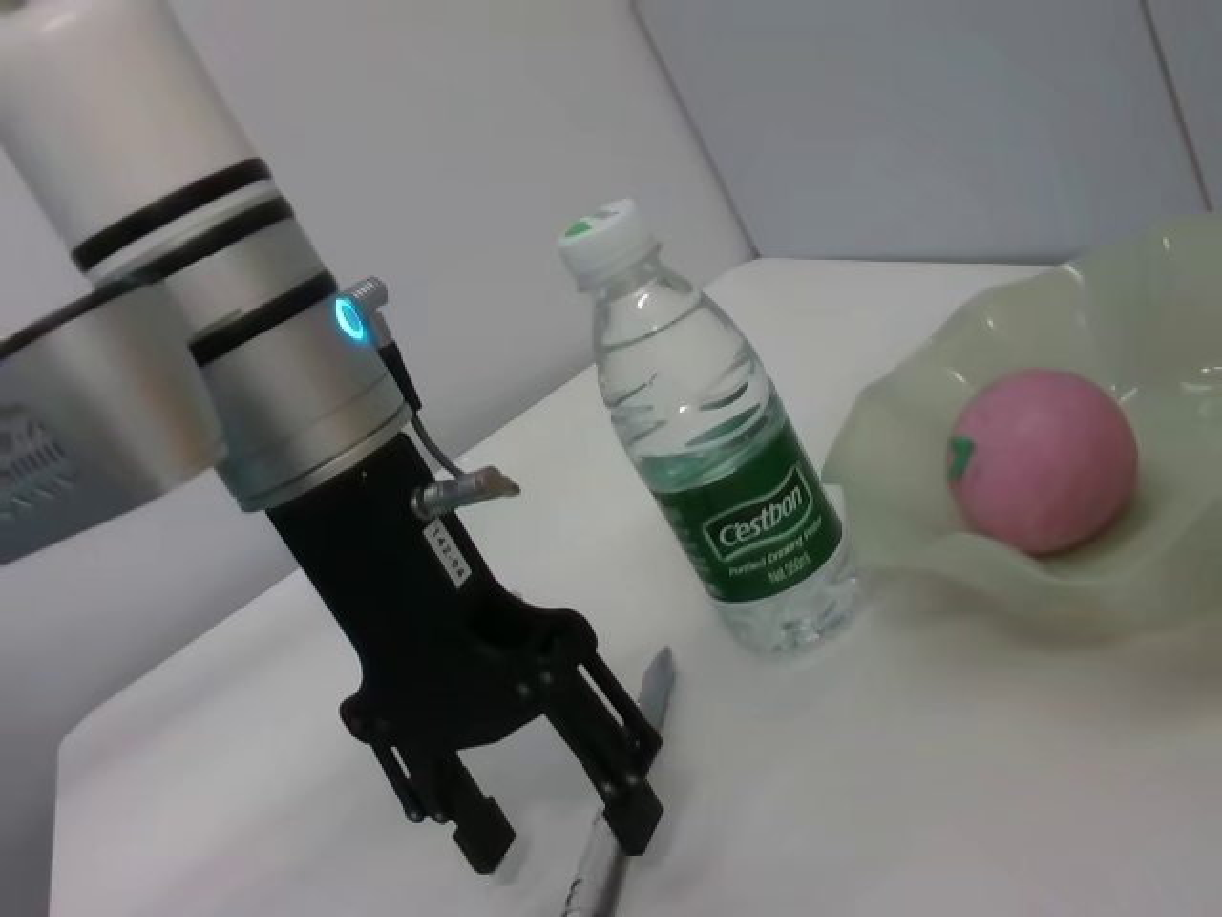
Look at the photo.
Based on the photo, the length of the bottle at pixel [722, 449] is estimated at 18.2 cm.
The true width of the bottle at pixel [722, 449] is 5.9 cm.
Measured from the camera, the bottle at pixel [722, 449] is 40.7 cm away.
